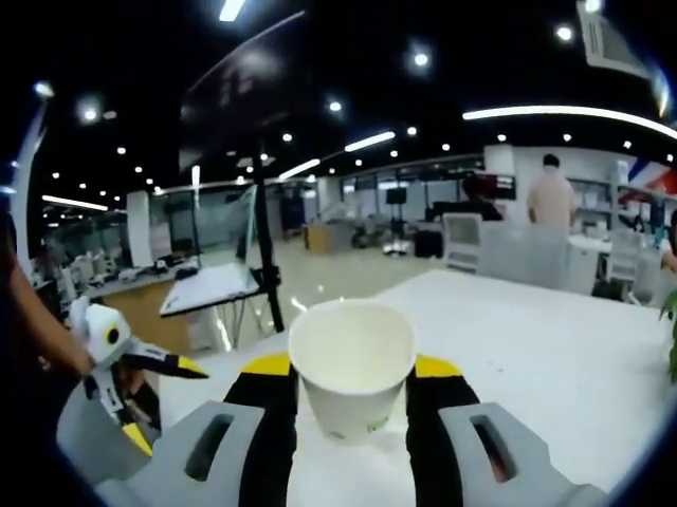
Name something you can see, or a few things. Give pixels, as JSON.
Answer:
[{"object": "held cup", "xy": [351, 363]}]

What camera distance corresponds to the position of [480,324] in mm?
530

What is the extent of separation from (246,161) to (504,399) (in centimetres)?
609.1

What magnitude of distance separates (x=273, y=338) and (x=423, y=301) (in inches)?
19.55

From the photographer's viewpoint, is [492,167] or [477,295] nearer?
[477,295]

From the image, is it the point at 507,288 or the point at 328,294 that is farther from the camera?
the point at 328,294

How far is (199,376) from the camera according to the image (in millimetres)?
228

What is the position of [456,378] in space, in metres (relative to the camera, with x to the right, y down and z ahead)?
(0.046, 0.052, 0.078)

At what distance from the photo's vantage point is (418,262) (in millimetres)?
4168

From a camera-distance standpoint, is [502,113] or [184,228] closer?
[502,113]

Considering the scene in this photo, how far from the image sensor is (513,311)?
56.5 cm

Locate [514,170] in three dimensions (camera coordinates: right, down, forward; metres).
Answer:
(3.514, -1.838, 3.547)

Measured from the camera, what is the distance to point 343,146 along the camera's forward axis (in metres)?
4.869

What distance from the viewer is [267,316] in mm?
2451

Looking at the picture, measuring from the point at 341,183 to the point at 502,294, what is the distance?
5.194m

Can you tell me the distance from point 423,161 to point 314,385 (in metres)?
5.678

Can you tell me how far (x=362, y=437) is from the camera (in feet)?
0.338

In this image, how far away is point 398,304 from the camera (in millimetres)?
725
